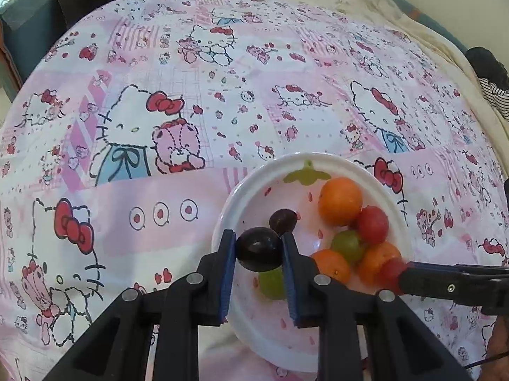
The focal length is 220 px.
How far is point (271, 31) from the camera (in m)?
0.34
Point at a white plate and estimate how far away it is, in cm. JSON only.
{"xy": [260, 321], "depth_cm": 14.1}
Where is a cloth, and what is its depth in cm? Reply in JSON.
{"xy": [127, 139], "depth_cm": 17.1}
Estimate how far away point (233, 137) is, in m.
0.21
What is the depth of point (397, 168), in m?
0.22
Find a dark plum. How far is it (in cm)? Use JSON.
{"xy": [258, 246], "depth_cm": 11.0}
